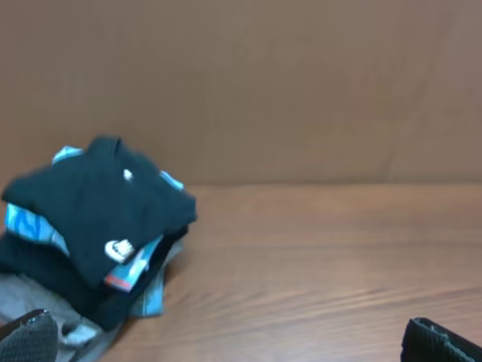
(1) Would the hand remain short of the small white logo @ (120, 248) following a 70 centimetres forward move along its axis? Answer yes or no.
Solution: no
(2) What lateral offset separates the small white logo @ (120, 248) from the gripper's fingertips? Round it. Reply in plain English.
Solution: To line the gripper up with the small white logo @ (120, 248), it needs to move 12 centimetres to the left.
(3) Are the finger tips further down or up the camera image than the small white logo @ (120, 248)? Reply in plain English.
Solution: In the camera image, the finger tips appear further down.
